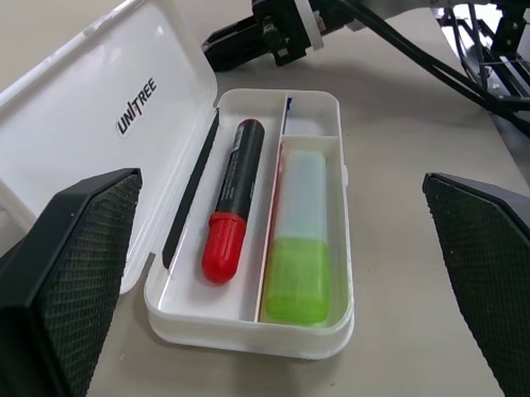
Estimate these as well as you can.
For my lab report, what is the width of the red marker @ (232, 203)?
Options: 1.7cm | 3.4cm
1.7cm

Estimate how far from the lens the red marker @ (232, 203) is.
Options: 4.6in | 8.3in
8.3in

